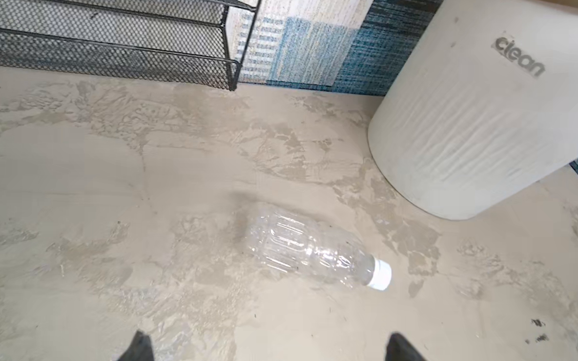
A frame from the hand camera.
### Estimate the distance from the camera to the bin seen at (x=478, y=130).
15.2 in.

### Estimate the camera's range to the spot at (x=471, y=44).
Estimated at 14.0 in.

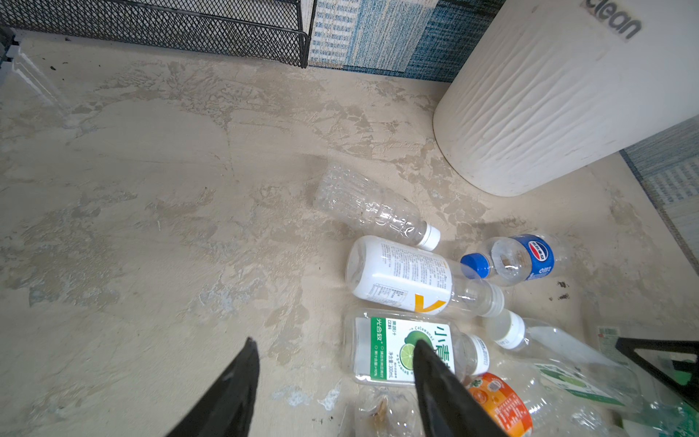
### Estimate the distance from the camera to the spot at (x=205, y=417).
2.4 in.

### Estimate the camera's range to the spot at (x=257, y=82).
Estimated at 15.1 in.

